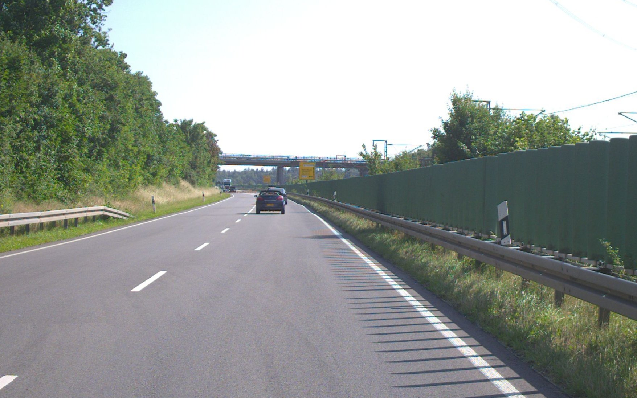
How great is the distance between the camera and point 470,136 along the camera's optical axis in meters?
39.5

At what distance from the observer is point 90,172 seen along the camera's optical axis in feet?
202

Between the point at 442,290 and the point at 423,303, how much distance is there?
5.86 feet

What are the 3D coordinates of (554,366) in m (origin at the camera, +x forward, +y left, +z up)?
(10.24, -1.94, -1.37)

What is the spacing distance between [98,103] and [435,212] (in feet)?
109

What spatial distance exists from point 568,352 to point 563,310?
2.91 metres

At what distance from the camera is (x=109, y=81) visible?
223 ft

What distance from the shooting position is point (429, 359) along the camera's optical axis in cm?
1087

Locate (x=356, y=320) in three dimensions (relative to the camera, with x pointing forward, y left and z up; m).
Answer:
(13.98, -0.43, -1.36)

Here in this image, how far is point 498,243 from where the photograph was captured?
17.8 metres

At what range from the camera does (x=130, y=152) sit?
256 feet

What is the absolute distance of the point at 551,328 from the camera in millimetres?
12420

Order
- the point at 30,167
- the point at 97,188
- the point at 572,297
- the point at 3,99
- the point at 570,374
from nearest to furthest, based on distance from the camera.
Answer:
the point at 570,374 → the point at 572,297 → the point at 3,99 → the point at 30,167 → the point at 97,188

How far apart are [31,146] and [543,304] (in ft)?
123

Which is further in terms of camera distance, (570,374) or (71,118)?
(71,118)

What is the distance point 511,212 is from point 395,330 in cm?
356

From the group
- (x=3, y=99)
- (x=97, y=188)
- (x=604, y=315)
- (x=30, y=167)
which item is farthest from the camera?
(x=97, y=188)

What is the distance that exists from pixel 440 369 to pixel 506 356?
92 centimetres

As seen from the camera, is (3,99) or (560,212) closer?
(560,212)

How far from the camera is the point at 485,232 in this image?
20.3 metres

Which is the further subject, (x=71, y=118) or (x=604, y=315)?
(x=71, y=118)

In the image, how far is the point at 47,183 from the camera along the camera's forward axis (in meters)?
50.2

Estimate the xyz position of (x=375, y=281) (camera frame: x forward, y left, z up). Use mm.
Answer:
(19407, -895, -1284)
